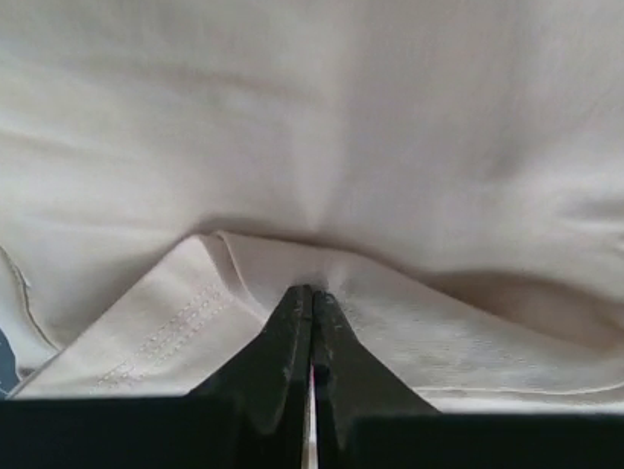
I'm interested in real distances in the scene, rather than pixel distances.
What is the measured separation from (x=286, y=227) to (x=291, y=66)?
0.050 meters

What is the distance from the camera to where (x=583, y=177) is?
0.401 ft

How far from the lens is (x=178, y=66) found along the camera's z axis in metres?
0.127

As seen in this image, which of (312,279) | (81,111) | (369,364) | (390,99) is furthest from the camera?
(312,279)

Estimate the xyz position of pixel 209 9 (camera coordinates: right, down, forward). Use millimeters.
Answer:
(-20, -44, 116)

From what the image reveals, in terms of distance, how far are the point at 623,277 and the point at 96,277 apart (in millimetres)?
156

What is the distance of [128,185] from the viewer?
16.0 cm

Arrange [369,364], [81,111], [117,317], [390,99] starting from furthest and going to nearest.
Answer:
[117,317]
[81,111]
[390,99]
[369,364]

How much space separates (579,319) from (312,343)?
8.2 cm

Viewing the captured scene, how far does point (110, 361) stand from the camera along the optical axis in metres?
0.213

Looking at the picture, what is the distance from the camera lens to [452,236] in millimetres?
146

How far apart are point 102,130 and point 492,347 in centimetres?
11.8

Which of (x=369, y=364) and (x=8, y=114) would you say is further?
(x=8, y=114)

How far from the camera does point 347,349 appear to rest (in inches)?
4.16

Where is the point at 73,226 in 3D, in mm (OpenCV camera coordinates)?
(-71, -3, 179)

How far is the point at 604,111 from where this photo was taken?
0.366ft

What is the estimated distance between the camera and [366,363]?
0.326 feet

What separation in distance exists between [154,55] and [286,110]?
0.100 ft

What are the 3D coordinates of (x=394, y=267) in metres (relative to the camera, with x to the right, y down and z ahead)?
(0.022, 0.009, 0.160)

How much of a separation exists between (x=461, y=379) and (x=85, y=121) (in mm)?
126

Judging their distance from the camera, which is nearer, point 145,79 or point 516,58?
point 516,58

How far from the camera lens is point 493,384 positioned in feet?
0.575
